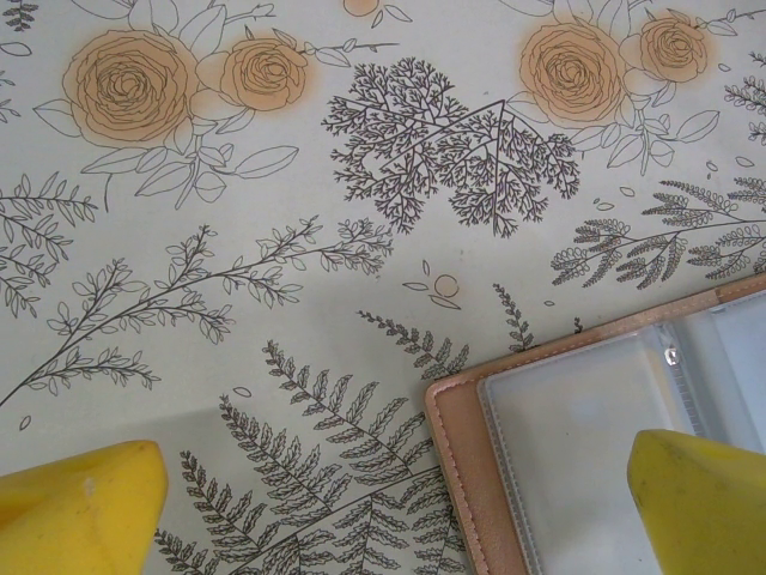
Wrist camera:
distance from fingertips to the card holder at x=575, y=468:
0.071 metres
in-plane offset from the tool axis to the floral-print table cover at x=241, y=301:
0.045 metres to the left; 0.008 metres up
